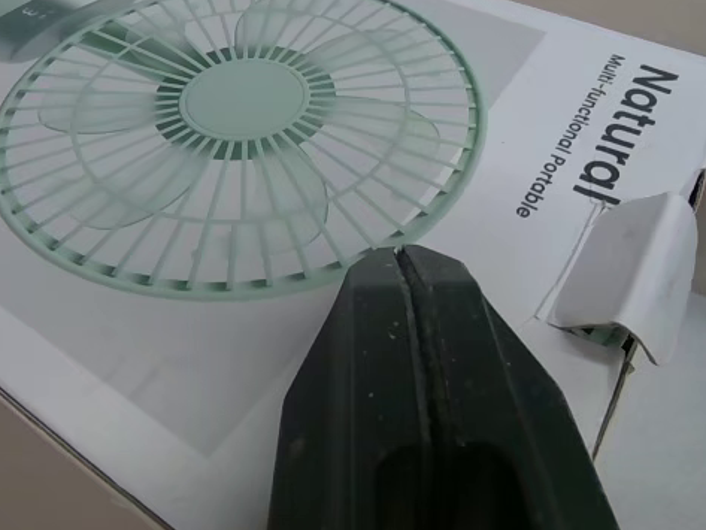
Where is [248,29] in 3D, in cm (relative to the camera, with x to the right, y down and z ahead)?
(-2.8, -6.3, 15.5)

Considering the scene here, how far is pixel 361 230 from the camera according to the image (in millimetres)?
112

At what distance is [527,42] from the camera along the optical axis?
0.148 metres

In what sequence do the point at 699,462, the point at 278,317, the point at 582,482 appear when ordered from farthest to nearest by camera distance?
the point at 699,462 > the point at 278,317 > the point at 582,482

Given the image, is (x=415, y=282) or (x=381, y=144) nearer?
(x=415, y=282)

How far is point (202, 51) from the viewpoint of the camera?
0.150 metres

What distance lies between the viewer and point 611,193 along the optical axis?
0.388 feet

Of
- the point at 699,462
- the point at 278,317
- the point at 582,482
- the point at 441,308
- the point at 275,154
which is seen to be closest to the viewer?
the point at 582,482

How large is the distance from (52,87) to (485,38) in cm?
10.9

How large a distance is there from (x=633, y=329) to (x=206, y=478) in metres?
0.069

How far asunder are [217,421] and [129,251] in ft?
0.128

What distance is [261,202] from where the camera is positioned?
115mm

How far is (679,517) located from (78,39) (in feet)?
0.655

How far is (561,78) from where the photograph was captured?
140 millimetres

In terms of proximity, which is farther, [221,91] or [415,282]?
[221,91]

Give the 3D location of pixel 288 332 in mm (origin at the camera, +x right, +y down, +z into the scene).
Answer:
(-10, 11, 97)

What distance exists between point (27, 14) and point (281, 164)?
0.330 feet

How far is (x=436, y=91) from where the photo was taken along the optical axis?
0.136 meters

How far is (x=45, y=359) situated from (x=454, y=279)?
0.220 feet

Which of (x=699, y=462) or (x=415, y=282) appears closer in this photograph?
(x=415, y=282)

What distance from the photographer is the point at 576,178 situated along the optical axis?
0.396 feet

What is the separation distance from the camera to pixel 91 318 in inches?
3.94

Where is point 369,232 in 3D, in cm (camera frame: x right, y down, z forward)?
(0.3, -0.6, 11.2)
